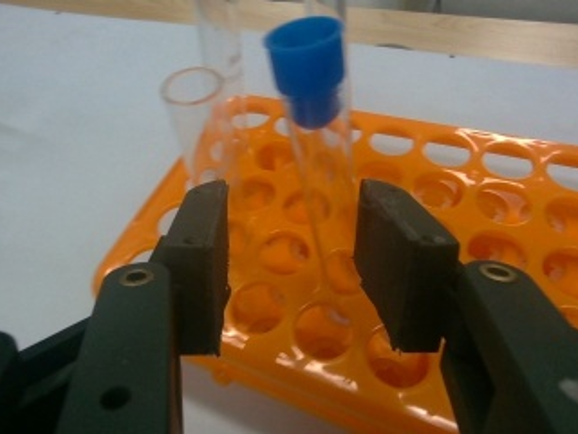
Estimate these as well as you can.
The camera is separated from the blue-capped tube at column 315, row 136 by 9 centimeters.
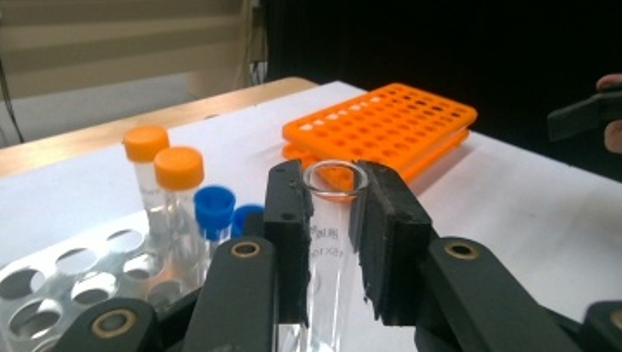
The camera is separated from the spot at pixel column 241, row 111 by 53 centimeters.
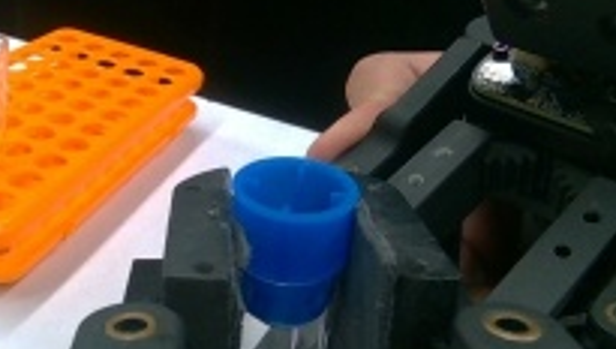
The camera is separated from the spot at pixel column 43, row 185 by 31 centimeters.
